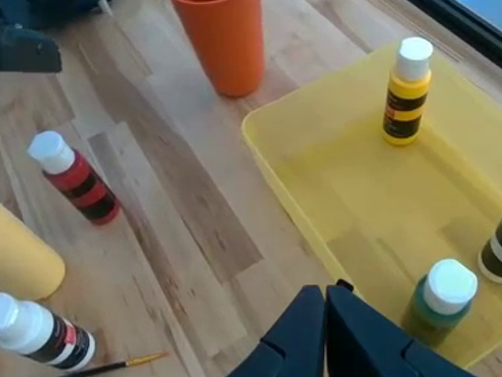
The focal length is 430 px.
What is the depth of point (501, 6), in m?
1.780
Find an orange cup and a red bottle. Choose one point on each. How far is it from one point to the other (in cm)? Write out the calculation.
Orange cup: pixel (218, 10), depth: about 36.2 cm
Red bottle: pixel (70, 173), depth: about 34.5 cm
Offset across the image: about 18.1 cm
Depth offset = 36.2 - 34.5 = 1.7 cm
Straight-line distance = sqrt(offset across the image^2 + depth offset^2) = sqrt(18.1^2 + 1.7^2) = 18.2 cm
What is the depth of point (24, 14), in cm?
55.0
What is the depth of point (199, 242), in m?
0.389
